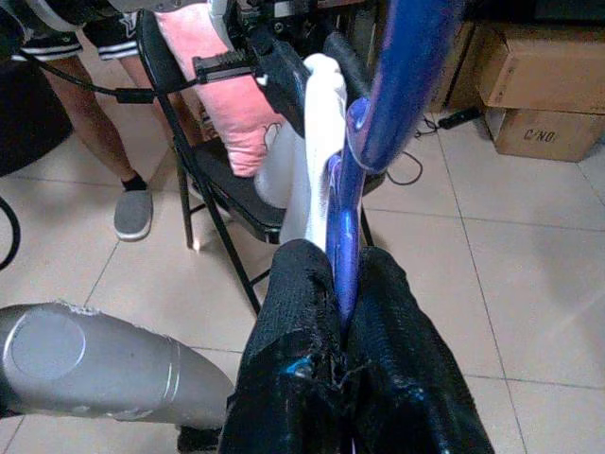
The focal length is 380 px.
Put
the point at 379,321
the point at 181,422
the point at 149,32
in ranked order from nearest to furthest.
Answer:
1. the point at 379,321
2. the point at 181,422
3. the point at 149,32

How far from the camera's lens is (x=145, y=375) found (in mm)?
374

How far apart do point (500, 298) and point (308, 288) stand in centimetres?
112.6

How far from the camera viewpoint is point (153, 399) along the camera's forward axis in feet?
1.261

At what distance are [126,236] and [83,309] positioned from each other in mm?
867

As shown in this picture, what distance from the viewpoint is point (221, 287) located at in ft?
3.523

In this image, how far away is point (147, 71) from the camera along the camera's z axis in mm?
741

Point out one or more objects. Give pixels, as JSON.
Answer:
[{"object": "pink cushion", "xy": [222, 84]}, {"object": "blue bar", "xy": [402, 84]}]

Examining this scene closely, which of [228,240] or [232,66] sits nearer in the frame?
[232,66]

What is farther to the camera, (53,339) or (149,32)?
(149,32)

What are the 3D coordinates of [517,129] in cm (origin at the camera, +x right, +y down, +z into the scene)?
(81.2, -34.8, 139.1)

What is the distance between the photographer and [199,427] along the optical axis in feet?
1.595

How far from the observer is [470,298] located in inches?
40.76

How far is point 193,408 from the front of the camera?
44.1 cm

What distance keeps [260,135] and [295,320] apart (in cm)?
76.7

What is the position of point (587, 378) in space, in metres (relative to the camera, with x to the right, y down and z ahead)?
(0.698, 0.376, 0.905)

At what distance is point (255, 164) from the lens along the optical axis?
832mm

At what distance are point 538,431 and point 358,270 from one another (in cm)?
103.1
